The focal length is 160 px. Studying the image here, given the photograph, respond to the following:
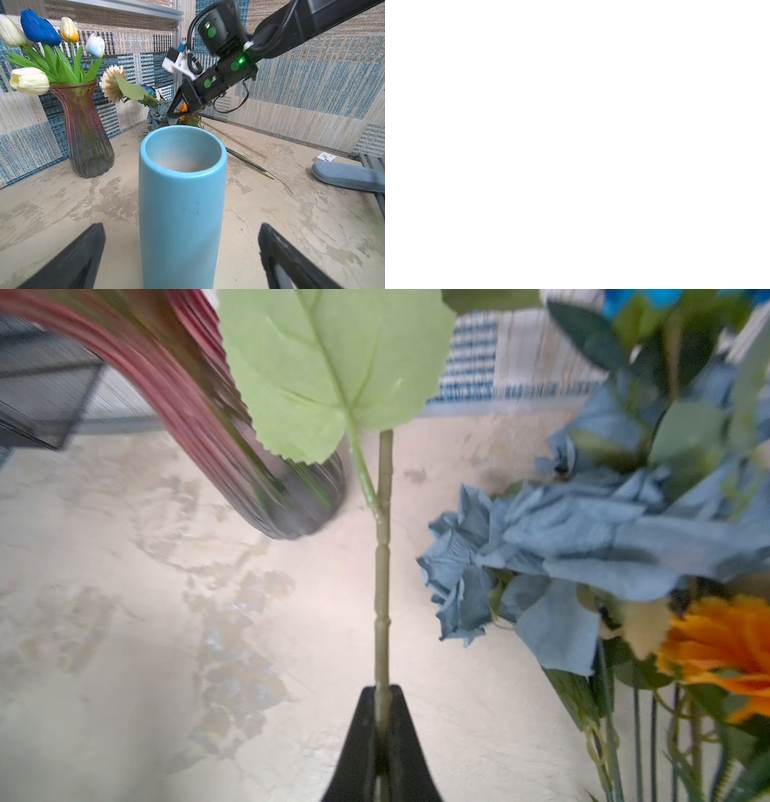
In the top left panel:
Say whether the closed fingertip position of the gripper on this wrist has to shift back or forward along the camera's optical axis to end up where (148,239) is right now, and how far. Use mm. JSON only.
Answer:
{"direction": "forward", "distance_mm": 41}

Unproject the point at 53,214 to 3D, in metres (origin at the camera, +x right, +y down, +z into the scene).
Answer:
(-0.281, 0.132, 0.308)

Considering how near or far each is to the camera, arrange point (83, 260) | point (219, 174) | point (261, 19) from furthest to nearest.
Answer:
point (261, 19), point (219, 174), point (83, 260)

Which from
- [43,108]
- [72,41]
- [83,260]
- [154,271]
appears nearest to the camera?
[83,260]

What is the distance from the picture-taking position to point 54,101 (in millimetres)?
420

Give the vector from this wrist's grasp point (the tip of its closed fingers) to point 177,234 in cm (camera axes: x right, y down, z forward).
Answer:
(-0.4, 1.4, 2.7)

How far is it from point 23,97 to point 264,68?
0.737m

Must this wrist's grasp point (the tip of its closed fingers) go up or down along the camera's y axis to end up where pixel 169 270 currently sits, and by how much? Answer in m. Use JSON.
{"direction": "down", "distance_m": 0.053}

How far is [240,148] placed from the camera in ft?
1.818

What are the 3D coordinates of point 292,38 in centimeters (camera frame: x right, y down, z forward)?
(15.2, -15.3, 25.7)

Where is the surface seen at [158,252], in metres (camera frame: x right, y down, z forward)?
(-0.029, 0.083, 0.135)

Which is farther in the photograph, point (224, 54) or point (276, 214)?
point (276, 214)

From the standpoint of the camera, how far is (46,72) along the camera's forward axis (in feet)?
0.879

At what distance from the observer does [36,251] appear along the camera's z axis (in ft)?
0.826

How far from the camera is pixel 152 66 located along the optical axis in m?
0.677

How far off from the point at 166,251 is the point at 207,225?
0.039 m

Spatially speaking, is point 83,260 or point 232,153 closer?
point 83,260

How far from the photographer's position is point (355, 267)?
0.281 m

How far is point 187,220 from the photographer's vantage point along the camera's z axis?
11.7cm

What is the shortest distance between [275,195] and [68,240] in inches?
16.89

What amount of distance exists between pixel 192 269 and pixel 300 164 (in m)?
0.476

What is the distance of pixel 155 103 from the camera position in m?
0.488

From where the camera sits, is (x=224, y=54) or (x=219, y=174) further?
(x=224, y=54)

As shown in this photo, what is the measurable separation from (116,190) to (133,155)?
0.135 metres

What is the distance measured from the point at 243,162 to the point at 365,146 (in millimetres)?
403

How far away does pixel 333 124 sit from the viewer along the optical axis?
0.573 metres

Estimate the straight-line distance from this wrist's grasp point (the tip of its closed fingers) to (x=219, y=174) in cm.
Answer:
4.5
